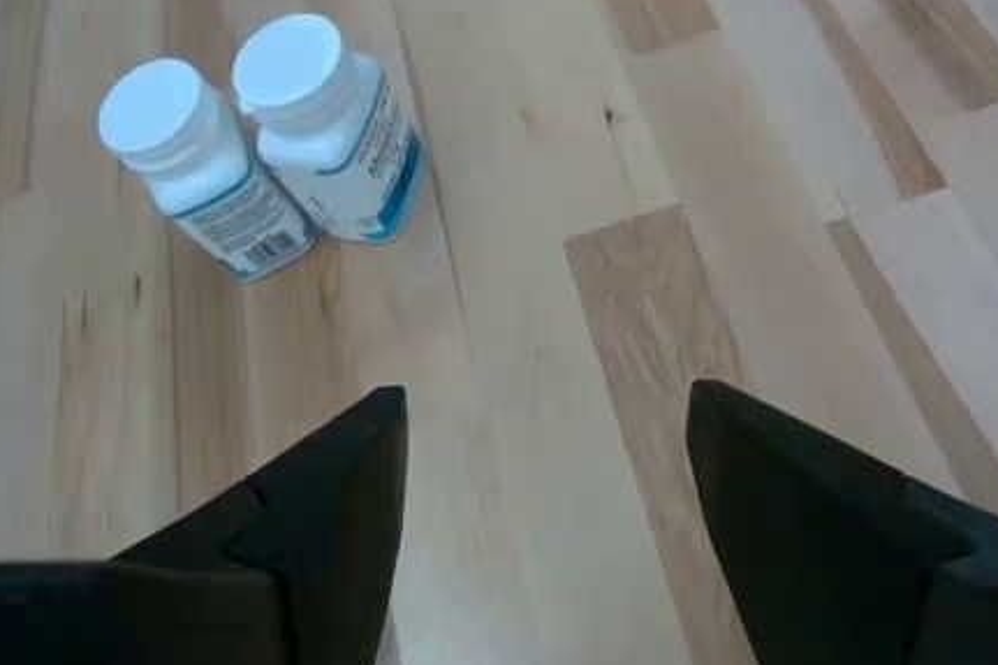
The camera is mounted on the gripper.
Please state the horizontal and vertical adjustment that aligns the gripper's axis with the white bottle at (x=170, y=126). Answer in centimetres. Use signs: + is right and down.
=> (-11.1, -2.2)
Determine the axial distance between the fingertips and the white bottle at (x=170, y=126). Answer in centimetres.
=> 15.0
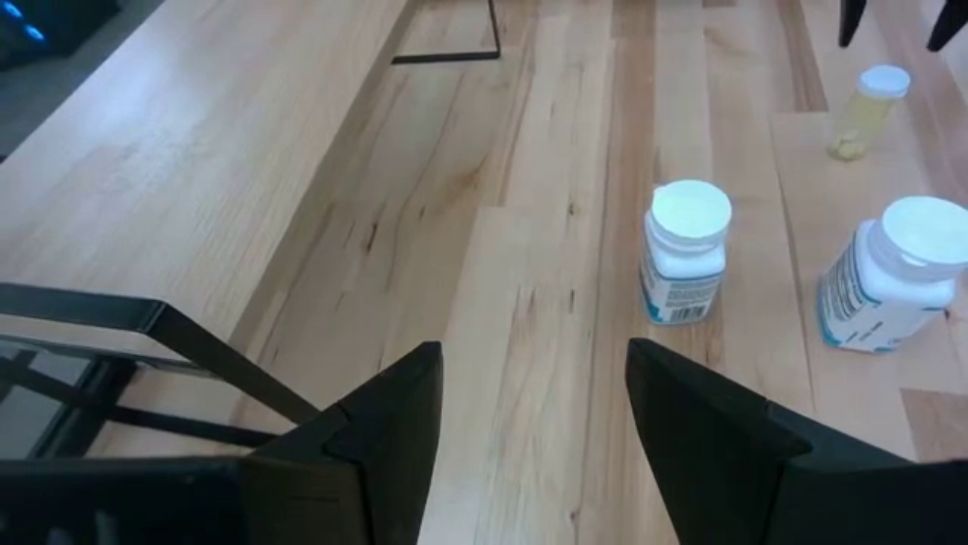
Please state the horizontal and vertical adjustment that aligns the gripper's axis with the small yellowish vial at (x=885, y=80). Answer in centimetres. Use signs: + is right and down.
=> (+23.7, -6.8)
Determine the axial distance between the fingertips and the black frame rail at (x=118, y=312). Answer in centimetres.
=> 3.8
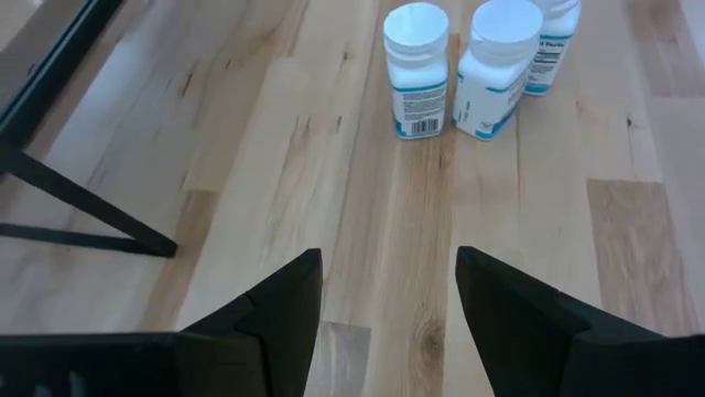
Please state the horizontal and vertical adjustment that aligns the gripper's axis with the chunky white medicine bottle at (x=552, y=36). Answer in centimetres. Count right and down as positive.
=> (+11.6, -7.8)
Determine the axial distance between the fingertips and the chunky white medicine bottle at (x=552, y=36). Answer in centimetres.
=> 15.4
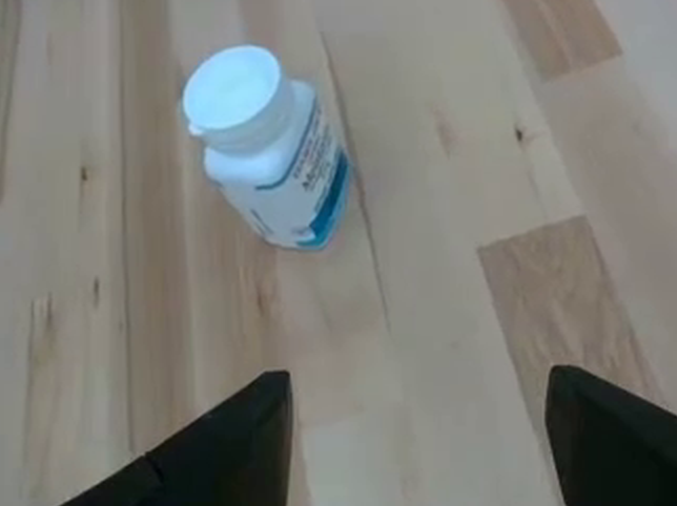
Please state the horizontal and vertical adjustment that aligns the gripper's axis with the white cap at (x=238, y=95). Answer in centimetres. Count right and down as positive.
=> (-5.3, -3.5)
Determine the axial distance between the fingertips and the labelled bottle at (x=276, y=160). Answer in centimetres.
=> 16.2
